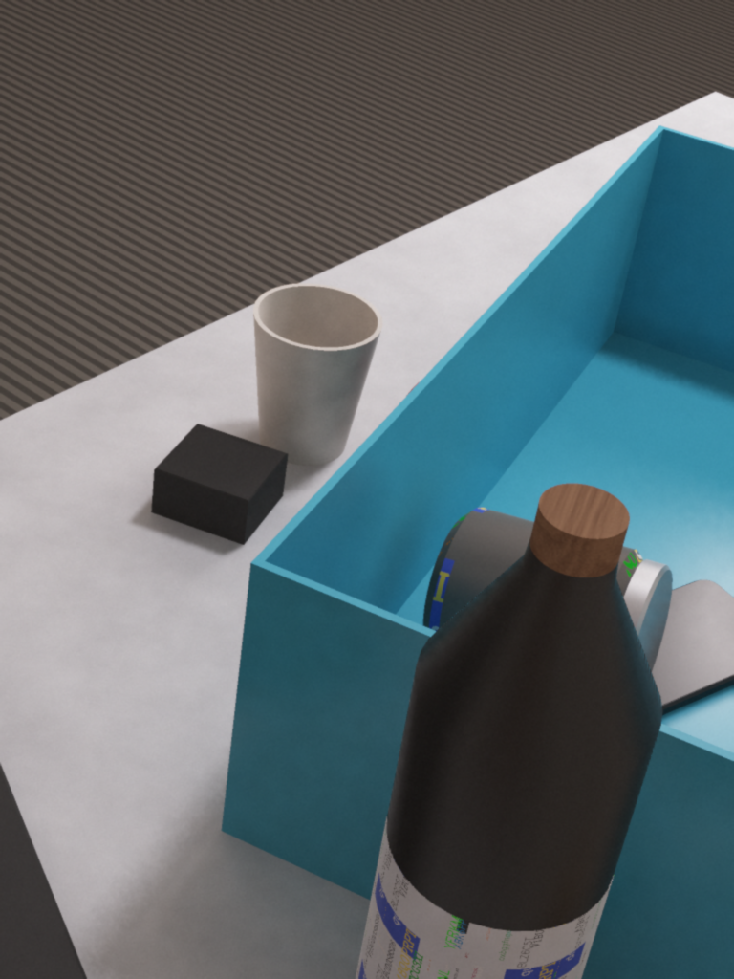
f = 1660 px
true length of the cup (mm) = 112
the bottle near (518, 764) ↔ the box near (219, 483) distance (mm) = 477
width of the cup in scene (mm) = 71
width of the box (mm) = 78
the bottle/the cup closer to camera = bottle
